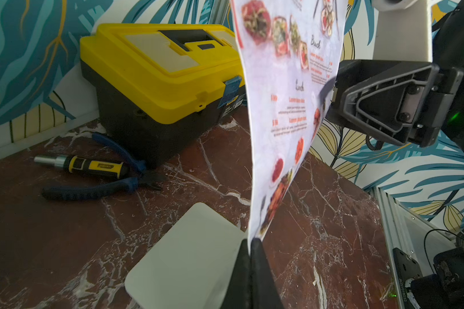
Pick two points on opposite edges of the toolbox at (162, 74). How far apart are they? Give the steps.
Physical size ~ 23.7 cm
Edges: (162, 24), (162, 162)
Size in the image = 162 - 24 = 138 px
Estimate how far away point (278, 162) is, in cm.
9.2
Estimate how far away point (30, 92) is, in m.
0.294
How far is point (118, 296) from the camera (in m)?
0.233
